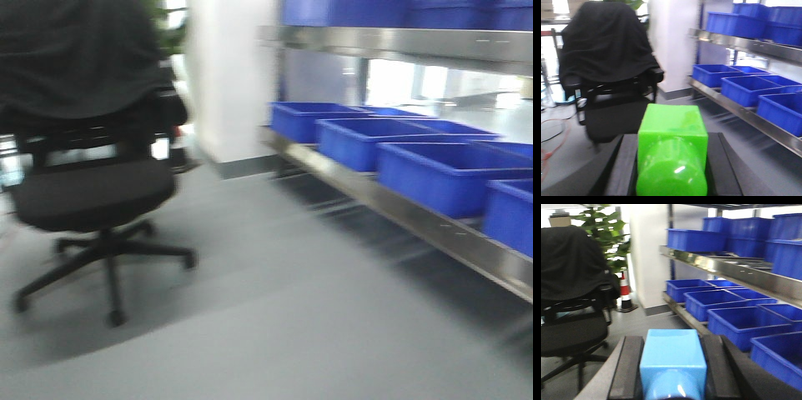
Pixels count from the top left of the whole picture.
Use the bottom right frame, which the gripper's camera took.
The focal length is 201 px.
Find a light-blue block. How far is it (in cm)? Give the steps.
Pixel: (672, 360)
Opposite edges: (640, 364), (706, 364)
Span in pixels = 706 - 640 = 66 px
Physical span ~ 2.8 cm
Distance = focal length * physical span / span in pixels = 201 * 2.8 / 66 = 8.5 cm
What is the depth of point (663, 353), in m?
0.093
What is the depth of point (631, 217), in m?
2.304
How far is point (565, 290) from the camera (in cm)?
158.6
